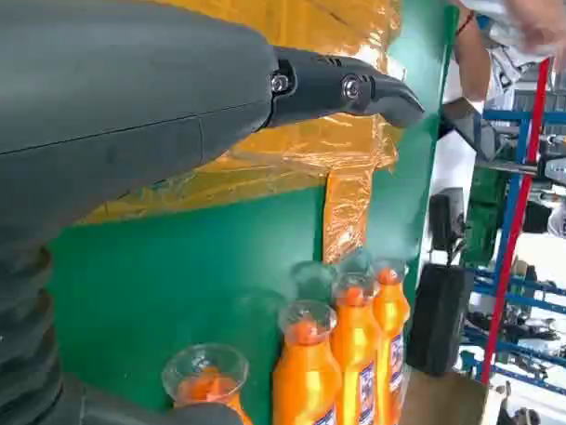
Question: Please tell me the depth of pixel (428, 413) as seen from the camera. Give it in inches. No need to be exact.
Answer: 37 inches.

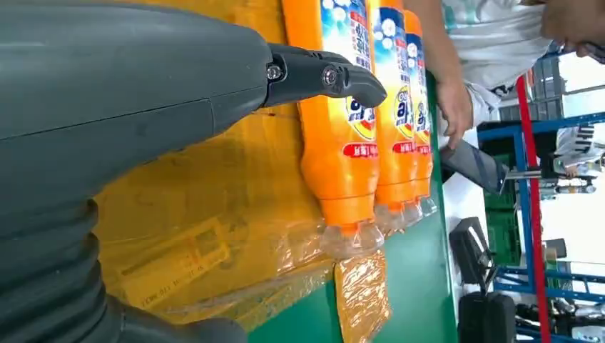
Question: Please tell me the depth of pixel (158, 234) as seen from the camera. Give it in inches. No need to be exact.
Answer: 8 inches.

